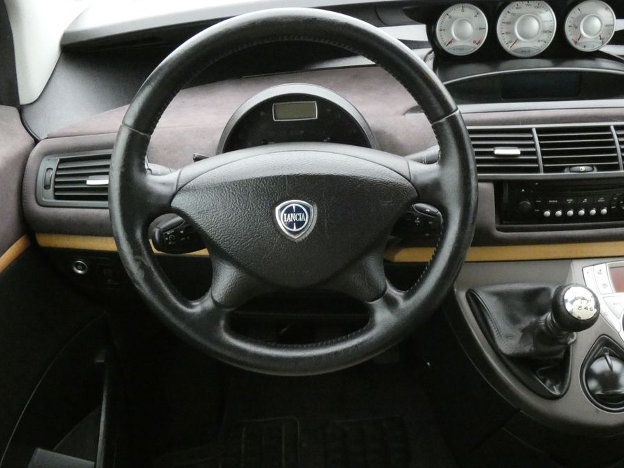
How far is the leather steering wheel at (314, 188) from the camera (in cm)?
80.4
